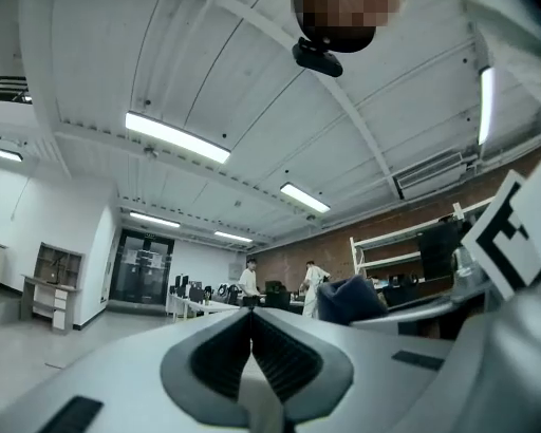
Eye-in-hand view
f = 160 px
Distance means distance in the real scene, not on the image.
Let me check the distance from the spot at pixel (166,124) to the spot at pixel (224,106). 0.68 m
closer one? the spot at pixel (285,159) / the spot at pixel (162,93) the spot at pixel (162,93)
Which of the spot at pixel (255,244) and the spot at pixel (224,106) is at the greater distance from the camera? the spot at pixel (255,244)
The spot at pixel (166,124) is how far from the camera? 1.28 m
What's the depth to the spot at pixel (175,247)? 4.44 m
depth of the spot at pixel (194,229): 4.46 m
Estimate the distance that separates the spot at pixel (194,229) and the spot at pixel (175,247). 0.93 m
